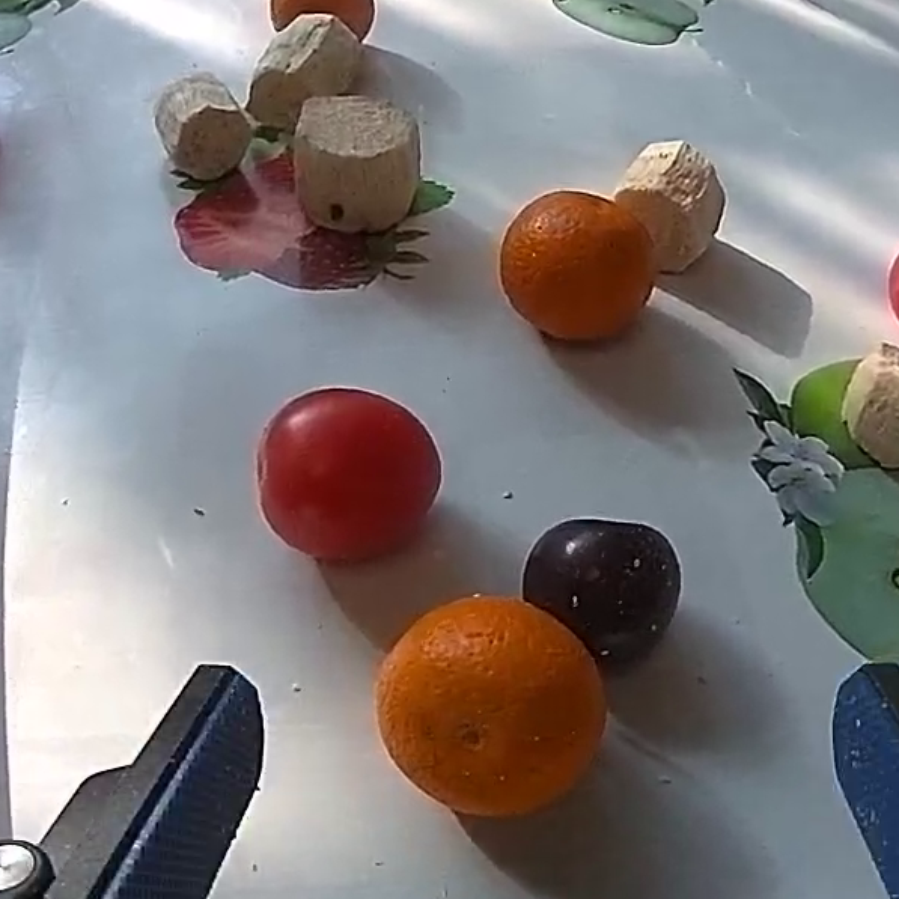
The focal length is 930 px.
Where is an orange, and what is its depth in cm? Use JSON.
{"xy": [487, 696], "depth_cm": 13.1}
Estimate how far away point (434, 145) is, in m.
0.27
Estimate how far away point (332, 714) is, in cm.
15.5
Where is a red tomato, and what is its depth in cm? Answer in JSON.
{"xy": [345, 458], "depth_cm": 15.9}
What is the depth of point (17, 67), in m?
0.28
